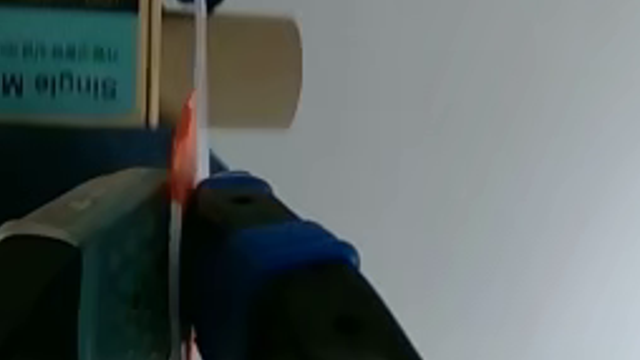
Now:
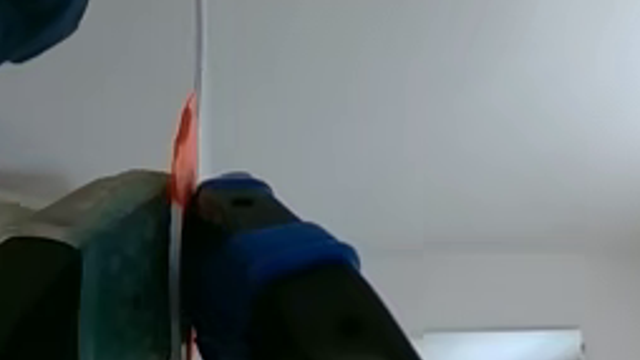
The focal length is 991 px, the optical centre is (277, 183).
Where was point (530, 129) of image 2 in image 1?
out of view
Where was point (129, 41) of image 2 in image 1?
hidden
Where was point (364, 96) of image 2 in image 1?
out of view
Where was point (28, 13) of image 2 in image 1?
hidden
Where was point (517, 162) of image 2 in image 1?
out of view
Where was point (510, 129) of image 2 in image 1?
out of view
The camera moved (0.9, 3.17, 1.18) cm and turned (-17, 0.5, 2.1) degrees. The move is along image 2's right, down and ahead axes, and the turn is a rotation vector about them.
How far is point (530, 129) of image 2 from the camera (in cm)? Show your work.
Match in image 1: out of view, so can't triangulate
Depth ≈ 196.1 cm
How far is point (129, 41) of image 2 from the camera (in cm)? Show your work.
Match in image 1: hidden, so can't triangulate
Depth ≈ 171.0 cm
